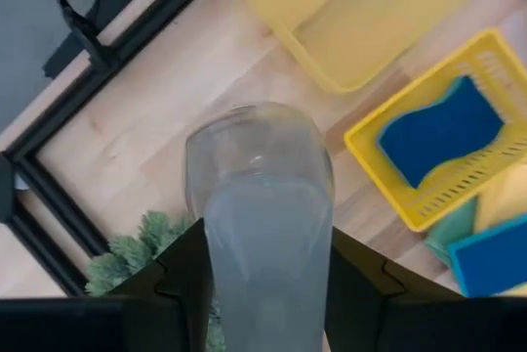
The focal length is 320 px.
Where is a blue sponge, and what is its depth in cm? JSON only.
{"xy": [434, 135], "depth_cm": 31.5}
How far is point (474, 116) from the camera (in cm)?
30.7
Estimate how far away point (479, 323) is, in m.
0.040
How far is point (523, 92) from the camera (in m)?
0.272
